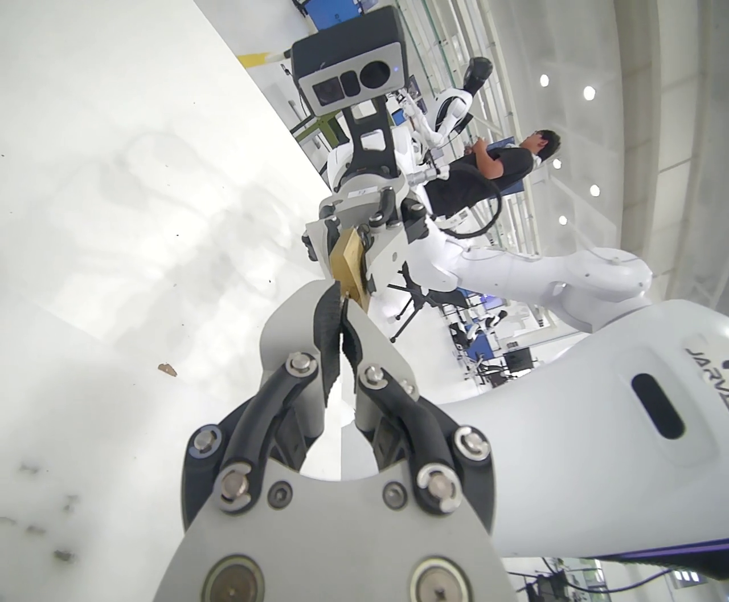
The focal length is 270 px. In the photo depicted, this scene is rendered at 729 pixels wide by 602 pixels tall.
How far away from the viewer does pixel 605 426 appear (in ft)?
0.89

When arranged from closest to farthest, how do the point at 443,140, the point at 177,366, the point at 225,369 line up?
the point at 177,366, the point at 225,369, the point at 443,140

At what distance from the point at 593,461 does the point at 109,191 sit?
0.52 metres

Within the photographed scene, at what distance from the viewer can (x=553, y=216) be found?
4833 mm

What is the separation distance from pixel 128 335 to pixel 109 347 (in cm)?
1.6

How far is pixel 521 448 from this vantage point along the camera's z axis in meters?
0.32

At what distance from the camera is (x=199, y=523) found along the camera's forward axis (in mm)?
53

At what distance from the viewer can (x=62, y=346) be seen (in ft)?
0.48

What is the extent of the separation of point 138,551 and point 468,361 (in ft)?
19.13

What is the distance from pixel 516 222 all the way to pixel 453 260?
5632 mm

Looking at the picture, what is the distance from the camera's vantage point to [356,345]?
0.10 m

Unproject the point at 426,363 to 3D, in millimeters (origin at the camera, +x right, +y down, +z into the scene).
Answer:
(1021, 747, 3408)

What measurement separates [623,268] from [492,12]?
5.67 metres

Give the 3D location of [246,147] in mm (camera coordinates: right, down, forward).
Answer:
(-149, -237, 405)

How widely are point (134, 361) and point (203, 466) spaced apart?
0.514 ft

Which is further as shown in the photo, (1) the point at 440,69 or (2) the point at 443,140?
(1) the point at 440,69

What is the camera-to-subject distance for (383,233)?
6.44 inches

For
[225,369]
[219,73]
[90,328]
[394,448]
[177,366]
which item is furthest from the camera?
[219,73]

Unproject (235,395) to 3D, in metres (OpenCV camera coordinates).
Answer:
(-0.098, 0.082, 0.243)

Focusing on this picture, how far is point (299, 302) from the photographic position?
107 millimetres

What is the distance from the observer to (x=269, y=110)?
51.9 centimetres

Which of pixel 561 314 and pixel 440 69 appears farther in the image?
pixel 440 69

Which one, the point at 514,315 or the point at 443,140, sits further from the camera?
the point at 514,315
